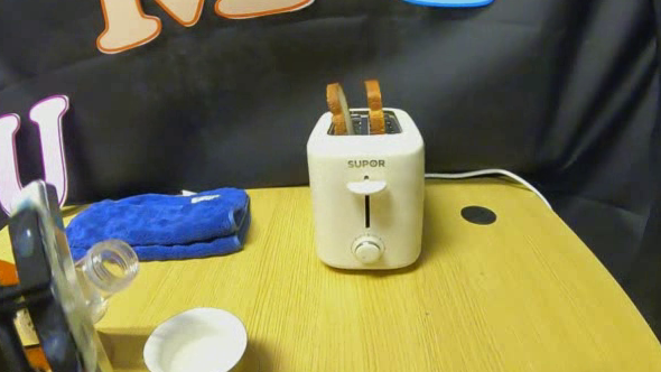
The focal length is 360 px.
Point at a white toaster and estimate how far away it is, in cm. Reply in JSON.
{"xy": [366, 166], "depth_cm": 33.5}
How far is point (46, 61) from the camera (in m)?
0.522
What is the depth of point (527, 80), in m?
0.428
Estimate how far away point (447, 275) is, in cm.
38.3
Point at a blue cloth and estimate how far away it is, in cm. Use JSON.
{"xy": [178, 228], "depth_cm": 49.5}
